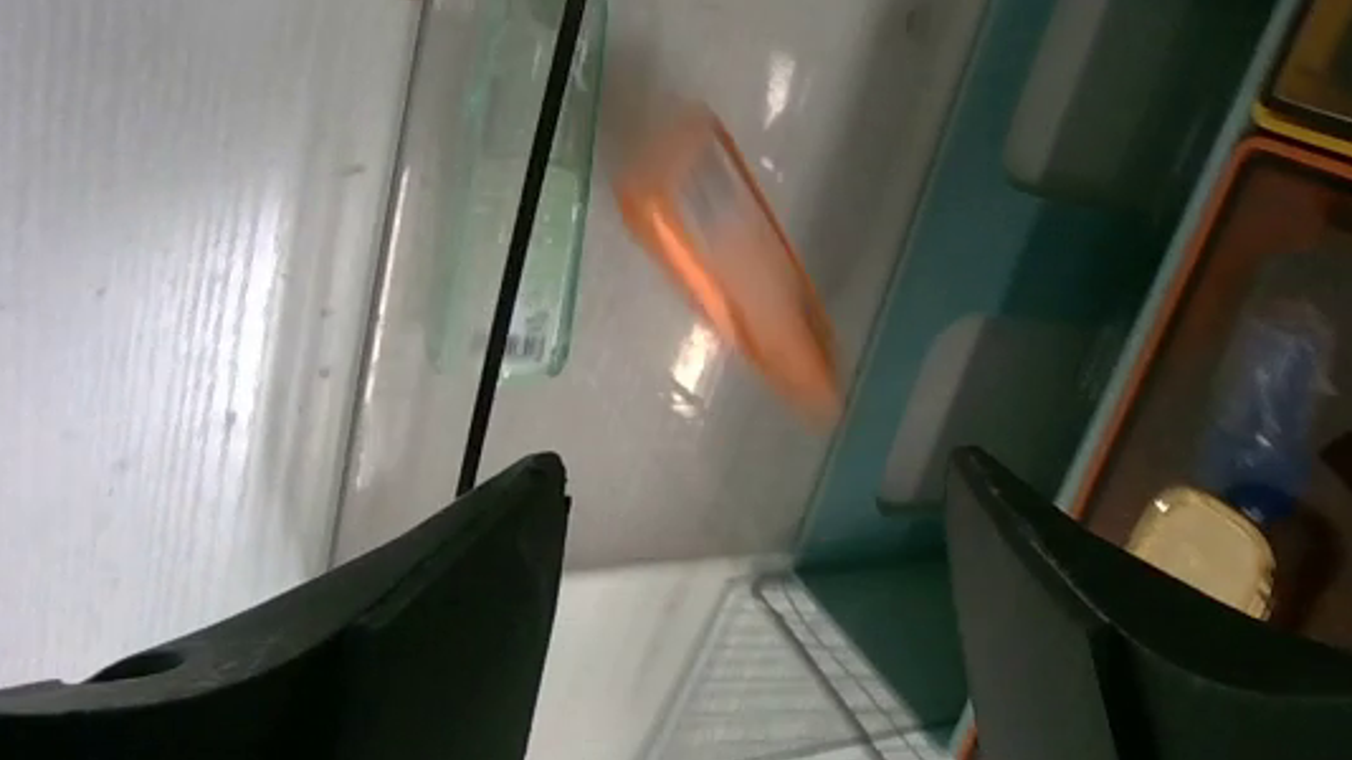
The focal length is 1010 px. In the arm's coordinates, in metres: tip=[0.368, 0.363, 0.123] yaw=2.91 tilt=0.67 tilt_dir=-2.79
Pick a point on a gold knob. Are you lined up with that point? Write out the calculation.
Gold knob: at (1216, 538)
Where the gripper would land, going straight down: (526, 251)
Gap right in the image ≈ 0.087 m
Gap up in the image ≈ -0.038 m
Image right, in the arm's axes = (cos(yaw), sin(yaw)) = (cos(2.91), sin(2.91)) = (-0.973, 0.230)
Image up, in the arm's axes = (-sin(yaw), cos(yaw)) = (-0.230, -0.973)
Move = gap right · image right + gap up · image up = 0.087 · (-0.973, 0.230) + (-0.038) · (-0.230, -0.973) = (-0.076, 0.057) m
Goal = tip + move = (0.368, 0.363) + (-0.076, 0.057) = (0.292, 0.420) m
Distance to move = √((-0.076)² + 0.057²) = 0.095 m
Lined up (within 0.02 m)? 0.095 ≥ 0.02, so no
